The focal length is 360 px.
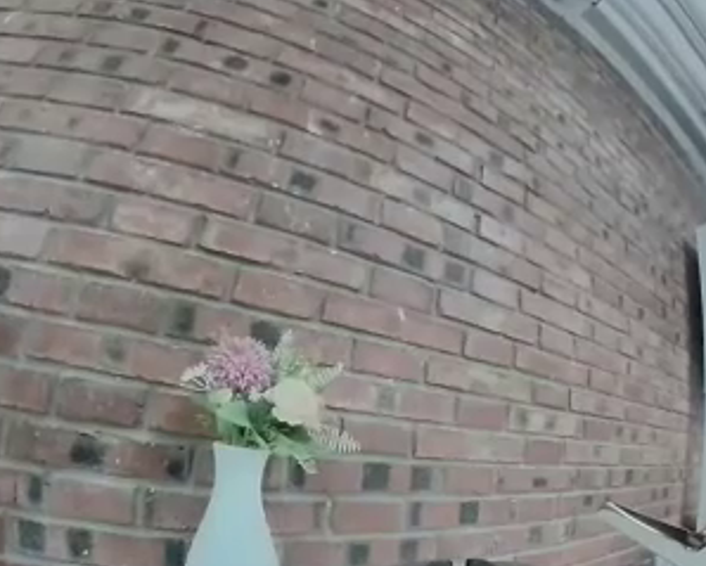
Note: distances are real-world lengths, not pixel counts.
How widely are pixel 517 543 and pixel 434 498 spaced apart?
23.0 cm

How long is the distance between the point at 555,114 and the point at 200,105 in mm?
881

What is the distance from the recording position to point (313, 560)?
416 millimetres

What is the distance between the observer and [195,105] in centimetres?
57.1

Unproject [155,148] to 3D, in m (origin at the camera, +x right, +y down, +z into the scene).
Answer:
(-0.289, -0.204, 0.532)

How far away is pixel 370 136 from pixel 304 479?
574 millimetres

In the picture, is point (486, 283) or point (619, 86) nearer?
point (486, 283)

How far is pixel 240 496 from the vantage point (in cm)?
33.4

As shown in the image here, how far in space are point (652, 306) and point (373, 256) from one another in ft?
3.064

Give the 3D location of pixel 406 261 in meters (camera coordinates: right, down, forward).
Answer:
(0.087, -0.037, 0.608)

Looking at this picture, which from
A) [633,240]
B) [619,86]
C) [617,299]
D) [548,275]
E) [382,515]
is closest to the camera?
[382,515]

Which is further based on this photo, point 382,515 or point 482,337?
point 482,337

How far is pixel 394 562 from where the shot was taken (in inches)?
17.39

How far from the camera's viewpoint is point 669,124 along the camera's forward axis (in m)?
1.374

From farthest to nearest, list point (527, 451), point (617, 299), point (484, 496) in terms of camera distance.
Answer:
point (617, 299) > point (527, 451) > point (484, 496)

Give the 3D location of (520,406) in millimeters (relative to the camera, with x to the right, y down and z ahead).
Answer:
(314, 227, 602)

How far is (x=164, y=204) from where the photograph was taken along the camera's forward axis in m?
0.513

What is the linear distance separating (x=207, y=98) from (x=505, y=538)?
0.917 metres

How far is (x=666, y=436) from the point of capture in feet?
2.504

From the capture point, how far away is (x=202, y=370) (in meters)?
0.317

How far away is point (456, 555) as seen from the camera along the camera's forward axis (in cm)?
47.0

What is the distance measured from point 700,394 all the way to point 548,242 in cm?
99.2

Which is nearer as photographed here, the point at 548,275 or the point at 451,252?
the point at 451,252
